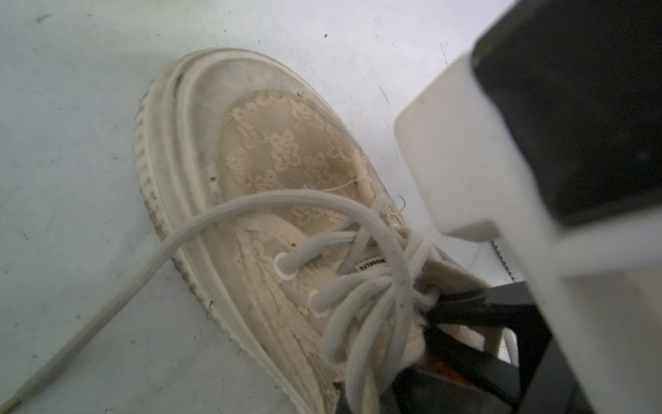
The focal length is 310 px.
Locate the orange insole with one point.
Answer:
(442, 368)

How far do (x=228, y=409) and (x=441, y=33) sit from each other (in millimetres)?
358

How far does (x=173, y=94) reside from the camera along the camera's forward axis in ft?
0.402

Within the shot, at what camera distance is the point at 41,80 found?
136mm

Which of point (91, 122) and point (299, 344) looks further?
point (91, 122)

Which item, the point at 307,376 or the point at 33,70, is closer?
the point at 307,376

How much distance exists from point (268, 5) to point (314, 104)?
105 millimetres

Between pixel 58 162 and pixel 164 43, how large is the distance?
0.074 metres

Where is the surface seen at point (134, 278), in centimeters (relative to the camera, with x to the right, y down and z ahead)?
(-7.3, 2.6, 12.3)

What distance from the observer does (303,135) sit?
0.455 ft

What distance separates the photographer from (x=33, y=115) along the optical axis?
130mm

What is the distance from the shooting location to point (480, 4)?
410 millimetres

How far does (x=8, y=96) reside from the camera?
129mm

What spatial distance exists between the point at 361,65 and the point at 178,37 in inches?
4.91

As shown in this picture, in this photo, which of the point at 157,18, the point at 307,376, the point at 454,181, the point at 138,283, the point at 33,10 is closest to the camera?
the point at 454,181

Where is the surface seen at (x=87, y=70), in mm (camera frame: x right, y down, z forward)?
(-103, -54, 145)

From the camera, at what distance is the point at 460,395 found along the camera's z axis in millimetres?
82

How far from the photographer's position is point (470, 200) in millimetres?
54
